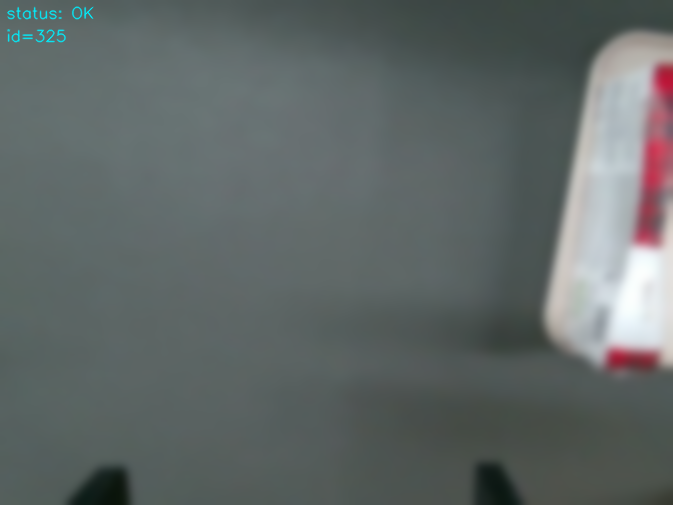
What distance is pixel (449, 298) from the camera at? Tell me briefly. Roughly 508 mm from the viewpoint.
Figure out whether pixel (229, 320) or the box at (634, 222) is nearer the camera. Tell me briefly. The box at (634, 222).
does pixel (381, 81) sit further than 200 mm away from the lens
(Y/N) Y.
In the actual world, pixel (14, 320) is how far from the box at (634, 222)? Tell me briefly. 516 mm or so.
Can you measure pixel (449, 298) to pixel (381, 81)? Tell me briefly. Estimated: 191 mm.
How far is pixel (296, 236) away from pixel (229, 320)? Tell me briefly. Looks like 95 mm.
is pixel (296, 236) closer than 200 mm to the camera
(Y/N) N.
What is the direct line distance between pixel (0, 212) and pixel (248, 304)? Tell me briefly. approx 229 mm
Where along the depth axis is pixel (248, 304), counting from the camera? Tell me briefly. Close to 515 mm.
